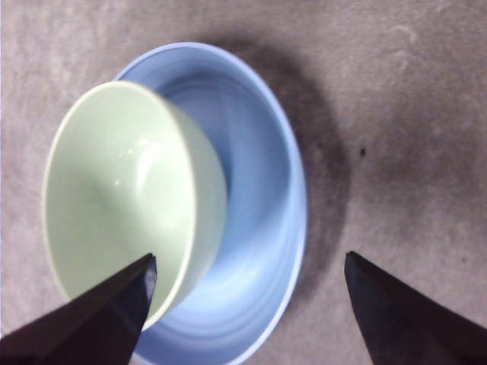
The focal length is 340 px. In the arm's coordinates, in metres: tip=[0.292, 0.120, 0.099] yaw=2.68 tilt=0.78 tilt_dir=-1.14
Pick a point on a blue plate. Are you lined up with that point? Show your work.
Blue plate: pixel (286, 227)
Where the gripper would land if lowered straight down: (333, 248)
Gap right in the image ≈ -0.022 m
Gap up in the image ≈ 0.010 m
Image right, in the arm's axes = (cos(yaw), sin(yaw)) = (cos(2.68), sin(2.68)) = (-0.895, 0.445)
Image up, in the arm's axes = (-sin(yaw), cos(yaw)) = (-0.445, -0.895)
Move = gap right × image right + gap up × image up = -0.022 × (-0.895, 0.445) + 0.010 × (-0.445, -0.895) = (0.015, -0.019) m
Goal = tip + move = (0.292, 0.120) + (0.015, -0.019) = (0.307, 0.101) m
Length of the move = √(0.015² + (-0.019)²) = 0.024 m
Lined up (within 0.02 m)? 0.024 ≥ 0.02, so no
